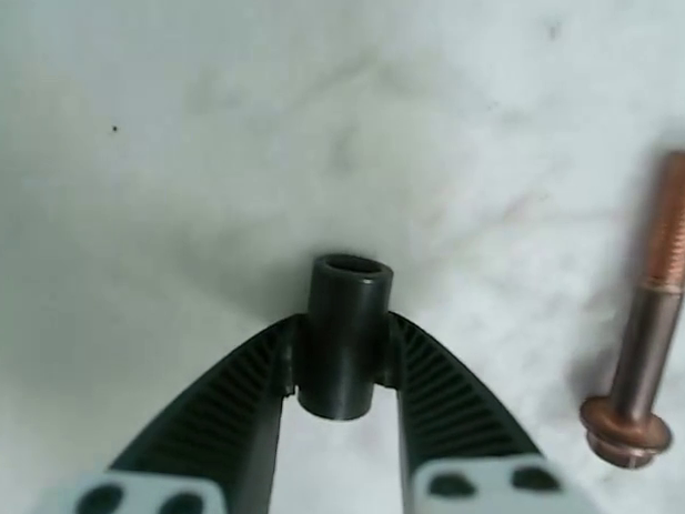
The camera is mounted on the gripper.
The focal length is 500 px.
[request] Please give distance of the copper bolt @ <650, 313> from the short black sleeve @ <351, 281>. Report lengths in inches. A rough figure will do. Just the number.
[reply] 3
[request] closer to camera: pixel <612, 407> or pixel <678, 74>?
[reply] pixel <678, 74>
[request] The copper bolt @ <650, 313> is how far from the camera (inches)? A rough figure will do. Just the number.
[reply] 4
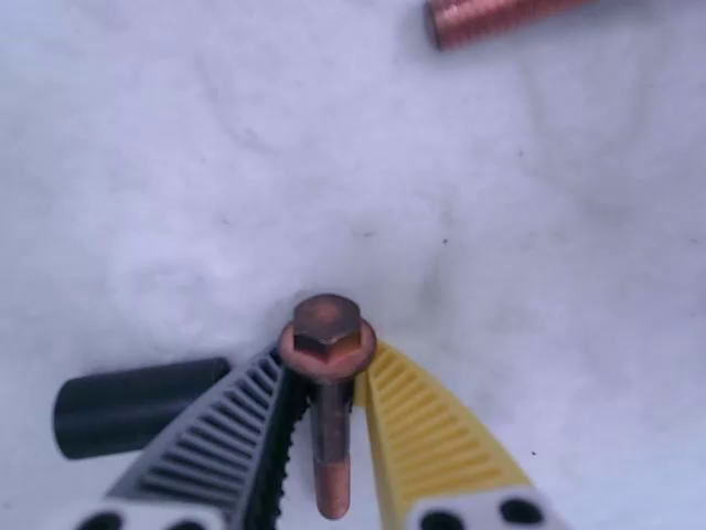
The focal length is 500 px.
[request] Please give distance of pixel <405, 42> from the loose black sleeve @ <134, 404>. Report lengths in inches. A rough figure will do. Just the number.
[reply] 3
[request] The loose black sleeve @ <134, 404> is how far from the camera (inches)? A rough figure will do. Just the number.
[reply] 4
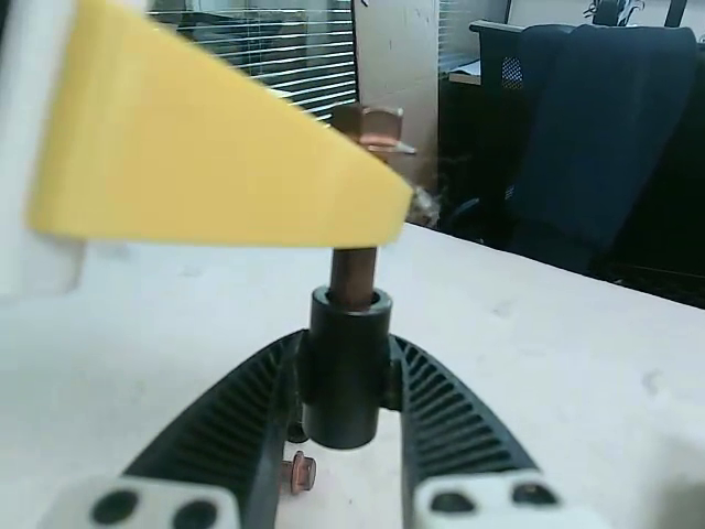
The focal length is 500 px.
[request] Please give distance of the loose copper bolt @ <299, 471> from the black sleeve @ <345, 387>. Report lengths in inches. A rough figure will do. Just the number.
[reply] 6
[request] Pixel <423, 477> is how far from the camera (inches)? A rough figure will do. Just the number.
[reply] 3
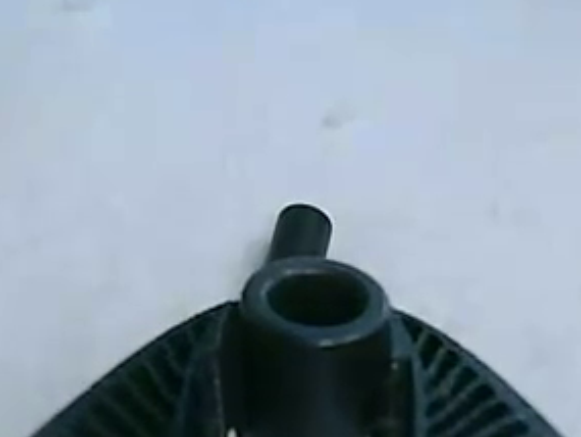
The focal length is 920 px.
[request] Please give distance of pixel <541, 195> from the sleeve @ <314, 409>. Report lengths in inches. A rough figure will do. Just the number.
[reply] 8
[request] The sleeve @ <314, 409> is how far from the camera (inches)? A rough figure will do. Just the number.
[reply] 5
